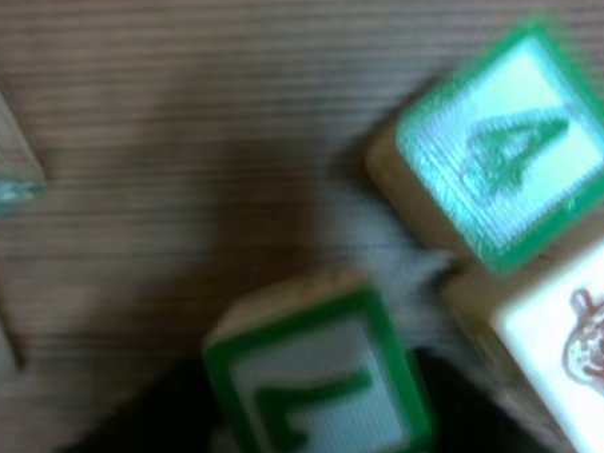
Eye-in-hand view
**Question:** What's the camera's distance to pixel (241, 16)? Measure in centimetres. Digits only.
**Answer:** 9.9

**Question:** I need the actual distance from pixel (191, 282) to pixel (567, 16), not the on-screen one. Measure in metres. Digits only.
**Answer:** 0.104

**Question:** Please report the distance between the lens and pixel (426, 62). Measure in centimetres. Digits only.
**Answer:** 9.7

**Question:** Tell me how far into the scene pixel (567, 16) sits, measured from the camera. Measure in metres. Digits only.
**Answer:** 0.097

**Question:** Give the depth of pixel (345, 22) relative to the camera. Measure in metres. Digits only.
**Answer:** 0.098

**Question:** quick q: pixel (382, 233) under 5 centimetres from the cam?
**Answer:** No

